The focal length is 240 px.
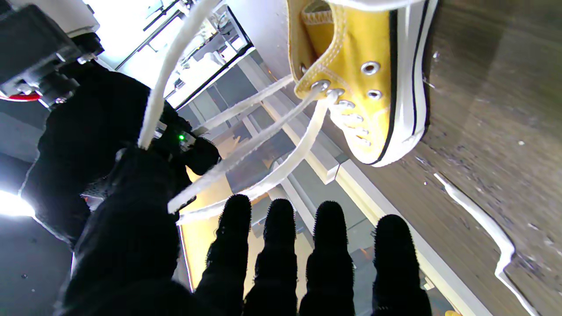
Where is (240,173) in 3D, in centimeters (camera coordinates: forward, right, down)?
(76.8, -10.2, 0.9)

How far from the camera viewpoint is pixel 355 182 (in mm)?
565

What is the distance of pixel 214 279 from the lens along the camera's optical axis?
94 millimetres

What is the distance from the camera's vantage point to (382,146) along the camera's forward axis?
0.638ft

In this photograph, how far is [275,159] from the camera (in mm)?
730

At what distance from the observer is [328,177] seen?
0.619 m

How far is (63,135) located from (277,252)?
15.5 cm

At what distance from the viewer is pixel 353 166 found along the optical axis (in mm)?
590

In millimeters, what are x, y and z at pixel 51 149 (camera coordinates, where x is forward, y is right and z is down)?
(149, -139, -13)

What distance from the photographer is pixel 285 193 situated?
0.663 m

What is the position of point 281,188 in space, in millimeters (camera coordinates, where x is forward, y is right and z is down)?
(675, 25, 53)

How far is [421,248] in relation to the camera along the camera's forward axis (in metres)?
0.429

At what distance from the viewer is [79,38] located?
15.6cm
